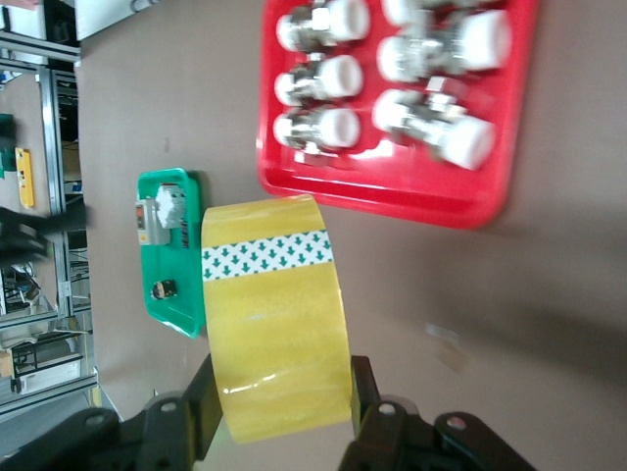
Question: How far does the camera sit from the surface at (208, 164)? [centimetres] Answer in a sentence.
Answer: Looking through the camera, the surface at (208, 164) is about 68.0 cm away.

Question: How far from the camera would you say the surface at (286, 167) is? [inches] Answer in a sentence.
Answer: The depth of the surface at (286, 167) is 20.5 in.

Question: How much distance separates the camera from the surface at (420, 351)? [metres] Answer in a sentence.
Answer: Seen from the camera, the surface at (420, 351) lies at a depth of 0.404 m.

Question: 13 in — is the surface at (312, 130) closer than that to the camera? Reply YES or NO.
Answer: NO

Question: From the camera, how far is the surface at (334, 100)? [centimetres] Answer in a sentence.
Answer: The surface at (334, 100) sits 42.3 cm from the camera.

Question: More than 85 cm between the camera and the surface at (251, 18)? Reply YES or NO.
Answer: NO

